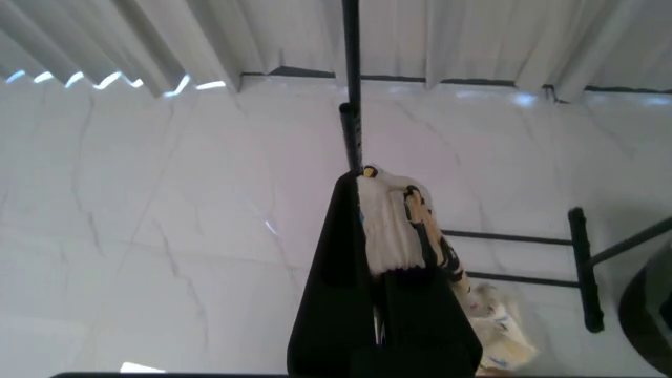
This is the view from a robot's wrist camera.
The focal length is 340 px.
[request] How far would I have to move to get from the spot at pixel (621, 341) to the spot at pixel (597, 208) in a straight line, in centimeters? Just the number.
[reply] 44
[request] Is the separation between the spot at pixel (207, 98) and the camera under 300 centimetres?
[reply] yep
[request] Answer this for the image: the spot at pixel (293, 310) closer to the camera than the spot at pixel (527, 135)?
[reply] yep
